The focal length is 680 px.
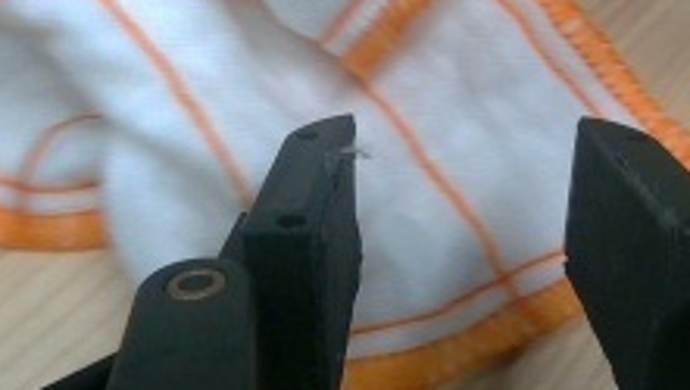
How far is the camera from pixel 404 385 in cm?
11.2

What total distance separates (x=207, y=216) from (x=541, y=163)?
6.2 centimetres

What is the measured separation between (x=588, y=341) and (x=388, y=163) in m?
0.047

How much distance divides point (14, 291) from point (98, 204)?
21 millimetres

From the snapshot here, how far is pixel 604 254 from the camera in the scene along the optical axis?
0.276 feet

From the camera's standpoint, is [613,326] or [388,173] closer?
[613,326]

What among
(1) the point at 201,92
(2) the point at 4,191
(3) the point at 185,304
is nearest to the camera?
(3) the point at 185,304

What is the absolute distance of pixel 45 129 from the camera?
136 mm

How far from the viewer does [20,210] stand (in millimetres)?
131

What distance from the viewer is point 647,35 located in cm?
14.2

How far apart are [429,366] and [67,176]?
0.075 meters

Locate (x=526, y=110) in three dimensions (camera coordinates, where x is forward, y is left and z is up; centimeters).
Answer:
(13.2, -3.6, 1.7)

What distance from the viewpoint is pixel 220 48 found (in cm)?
11.4

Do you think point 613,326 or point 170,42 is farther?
point 170,42

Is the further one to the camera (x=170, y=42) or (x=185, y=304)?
(x=170, y=42)

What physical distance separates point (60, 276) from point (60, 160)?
21 millimetres

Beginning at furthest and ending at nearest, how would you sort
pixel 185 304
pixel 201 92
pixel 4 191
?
pixel 4 191 > pixel 201 92 > pixel 185 304

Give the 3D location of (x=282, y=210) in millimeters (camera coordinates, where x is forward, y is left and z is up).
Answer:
(77, 7, -2)

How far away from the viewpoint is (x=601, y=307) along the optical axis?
0.085m

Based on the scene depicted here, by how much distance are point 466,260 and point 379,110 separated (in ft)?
0.117

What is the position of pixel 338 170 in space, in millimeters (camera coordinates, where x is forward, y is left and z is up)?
(88, 1, 3)

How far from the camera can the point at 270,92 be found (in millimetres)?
115

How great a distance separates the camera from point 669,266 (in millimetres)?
67
